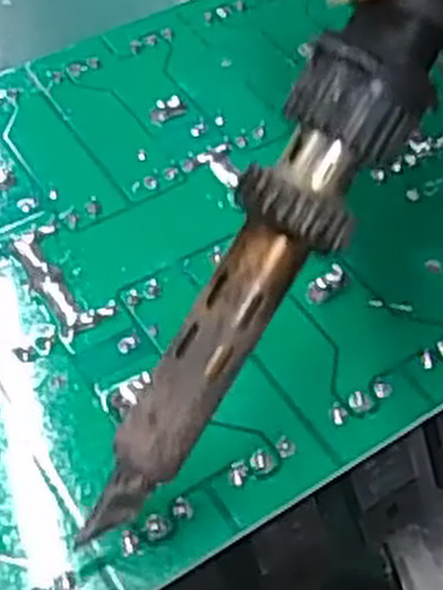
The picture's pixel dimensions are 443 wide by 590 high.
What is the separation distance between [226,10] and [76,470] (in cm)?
13.8

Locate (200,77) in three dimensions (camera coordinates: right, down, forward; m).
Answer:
(-0.005, -0.055, 0.237)

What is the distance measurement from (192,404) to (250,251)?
26 millimetres

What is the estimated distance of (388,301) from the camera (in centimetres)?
20.0

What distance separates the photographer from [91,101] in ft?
0.751

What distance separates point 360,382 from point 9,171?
0.090m

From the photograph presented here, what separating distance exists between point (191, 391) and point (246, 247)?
24 millimetres

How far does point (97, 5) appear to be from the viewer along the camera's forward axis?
341mm

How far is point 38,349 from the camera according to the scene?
0.188 m

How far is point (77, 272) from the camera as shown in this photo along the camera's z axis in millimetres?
198

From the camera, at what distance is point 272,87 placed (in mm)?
234

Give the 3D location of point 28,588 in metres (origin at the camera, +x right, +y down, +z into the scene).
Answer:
(-0.032, 0.048, 0.161)

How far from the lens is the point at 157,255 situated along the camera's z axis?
8.00 inches

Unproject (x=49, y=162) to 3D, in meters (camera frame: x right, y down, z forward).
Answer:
(-0.040, -0.031, 0.216)

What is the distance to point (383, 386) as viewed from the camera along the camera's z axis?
0.189m

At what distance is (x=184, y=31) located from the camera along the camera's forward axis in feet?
0.807

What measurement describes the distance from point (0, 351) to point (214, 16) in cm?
11.5
